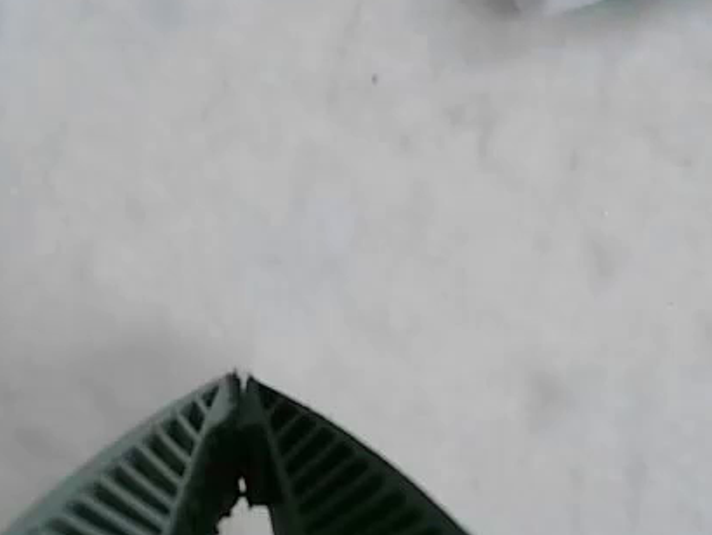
Between pixel [646, 157] and pixel [35, 523], which is further from where the shot was taken?
(a) pixel [35, 523]
(b) pixel [646, 157]
Answer: (b) pixel [646, 157]
Estimate depth: pixel [70, 250].
(a) 148 mm
(b) 317 mm
(c) 678 mm
(d) 1449 mm
Answer: (a) 148 mm
Please tell me the depth of pixel [389, 80] as seen from the camera.
(a) 626 mm
(b) 156 mm
(c) 78 mm
(d) 313 mm
Answer: (b) 156 mm
How far is pixel [494, 402] from me, looking through this camera?
(a) 101 mm
(b) 159 mm
Answer: (b) 159 mm
What is the depth value of pixel [579, 344]?
(a) 160 mm
(b) 333 mm
Answer: (a) 160 mm
Between pixel [35, 523] and pixel [389, 80], how far is it?
(a) 103 mm
(b) 164 mm
Answer: (a) 103 mm
Depth estimate for pixel [346, 400], please.
(a) 1567 mm
(b) 335 mm
(c) 725 mm
(d) 155 mm
Answer: (d) 155 mm
